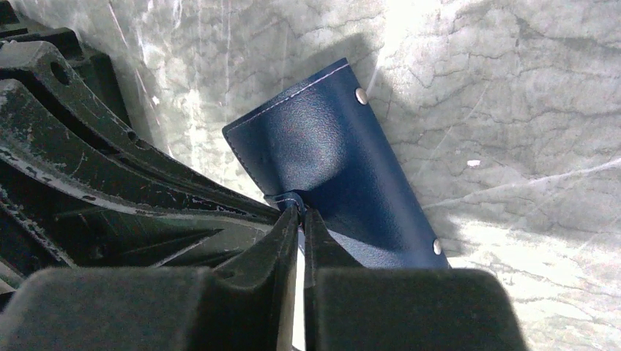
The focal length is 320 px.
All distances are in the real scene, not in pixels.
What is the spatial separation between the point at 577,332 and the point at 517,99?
10.8cm

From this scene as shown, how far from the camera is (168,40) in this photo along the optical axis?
0.178 m

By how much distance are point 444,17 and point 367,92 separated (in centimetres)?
3.8

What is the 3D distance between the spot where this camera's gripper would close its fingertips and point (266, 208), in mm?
20

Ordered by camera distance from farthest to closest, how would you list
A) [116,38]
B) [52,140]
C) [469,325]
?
[116,38], [52,140], [469,325]

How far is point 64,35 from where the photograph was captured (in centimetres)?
21.8

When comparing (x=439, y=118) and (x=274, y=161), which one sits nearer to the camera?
(x=439, y=118)

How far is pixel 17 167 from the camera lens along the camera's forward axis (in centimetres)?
7.7

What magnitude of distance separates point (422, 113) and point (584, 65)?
0.048 meters

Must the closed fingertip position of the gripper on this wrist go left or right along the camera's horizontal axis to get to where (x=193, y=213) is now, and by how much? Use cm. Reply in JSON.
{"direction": "left", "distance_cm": 4.1}

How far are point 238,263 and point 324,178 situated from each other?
64 mm

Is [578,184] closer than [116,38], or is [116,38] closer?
[578,184]

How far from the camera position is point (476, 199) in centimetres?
12.7

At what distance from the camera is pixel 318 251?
9.1 centimetres

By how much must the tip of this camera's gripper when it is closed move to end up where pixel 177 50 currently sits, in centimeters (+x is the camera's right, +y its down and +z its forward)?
(-7.3, -8.8, 2.9)

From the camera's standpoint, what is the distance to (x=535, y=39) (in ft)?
0.296

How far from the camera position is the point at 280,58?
0.143 m

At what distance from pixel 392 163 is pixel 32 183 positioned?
0.120m

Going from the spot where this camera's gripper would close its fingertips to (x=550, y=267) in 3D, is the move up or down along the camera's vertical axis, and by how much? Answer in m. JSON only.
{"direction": "down", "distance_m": 0.018}

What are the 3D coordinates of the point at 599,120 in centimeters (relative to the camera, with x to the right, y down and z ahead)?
(8.3, -1.6, 9.2)

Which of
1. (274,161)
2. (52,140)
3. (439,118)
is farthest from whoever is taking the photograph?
(274,161)

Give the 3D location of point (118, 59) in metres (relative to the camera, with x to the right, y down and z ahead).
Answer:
(-0.137, -0.079, 0.218)

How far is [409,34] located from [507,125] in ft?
0.149

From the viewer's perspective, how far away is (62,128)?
92 millimetres

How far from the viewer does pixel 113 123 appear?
0.116 m

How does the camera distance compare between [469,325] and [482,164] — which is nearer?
[469,325]

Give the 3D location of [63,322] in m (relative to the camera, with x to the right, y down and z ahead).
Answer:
(-0.024, 0.014, 0.030)
